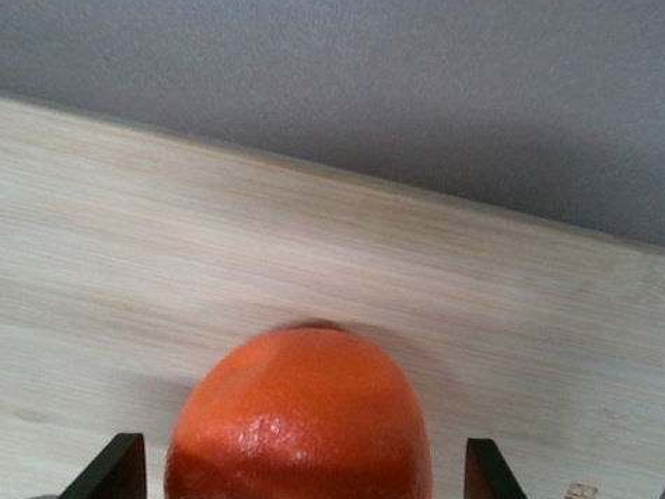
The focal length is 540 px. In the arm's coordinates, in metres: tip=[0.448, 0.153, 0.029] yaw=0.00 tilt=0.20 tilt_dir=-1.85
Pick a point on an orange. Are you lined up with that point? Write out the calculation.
Orange: pixel (300, 467)
Where the gripper would land: (306, 467)
Gap right in the image ≈ 0.003 m
Gap up in the image ≈ 0.022 m
Image right, in the arm's axes = (cos(yaw), sin(yaw)) = (cos(0.00), sin(0.00)) = (1.000, 0.000)
Image up, in the arm's axes = (-sin(yaw), cos(yaw)) = (0.000, 1.000)
Move = gap right · image right + gap up · image up = 0.003 · (1.000, 0.000) + 0.022 · (0.000, 1.000) = (0.003, 0.022) m
Goal = tip + move = (0.448, 0.153) + (0.003, 0.022) = (0.451, 0.175) m
Distance to move = √(0.003² + 0.022²) = 0.022 m
Lined up (within 0.02 m)? 0.022 ≥ 0.02, so no
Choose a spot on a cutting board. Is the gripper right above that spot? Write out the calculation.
Cutting board: pixel (104, 257)
Where the gripper would land: (306, 467)
Gap right in the image ≈ -0.064 m
Gap up in the image ≈ 0.061 m
Image right, in the arm's axes = (cos(yaw), sin(yaw)) = (cos(0.00), sin(0.00)) = (1.000, 0.000)
Image up, in the arm's axes = (-sin(yaw), cos(yaw)) = (0.000, 1.000)
Move = gap right · image right + gap up · image up = -0.064 · (1.000, 0.000) + 0.061 · (0.000, 1.000) = (-0.064, 0.061) m
Goal = tip + move = (0.448, 0.153) + (-0.064, 0.061) = (0.384, 0.214) m
Distance to move = √((-0.064)² + 0.061²) = 0.088 m
Lined up (within 0.02 m)? 0.088 ≥ 0.02, so no
